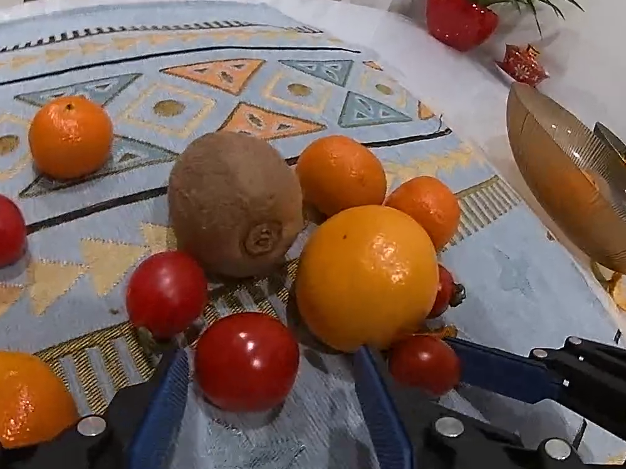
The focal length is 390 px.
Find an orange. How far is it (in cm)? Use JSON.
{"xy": [368, 275], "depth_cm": 12.2}
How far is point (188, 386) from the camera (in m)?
0.13
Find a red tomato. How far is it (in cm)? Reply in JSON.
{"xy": [246, 360], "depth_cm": 10.9}
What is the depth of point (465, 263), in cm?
20.4
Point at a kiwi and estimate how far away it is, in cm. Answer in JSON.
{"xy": [236, 216], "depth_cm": 12.5}
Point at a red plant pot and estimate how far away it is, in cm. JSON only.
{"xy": [462, 24], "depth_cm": 56.9}
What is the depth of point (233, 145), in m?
0.13
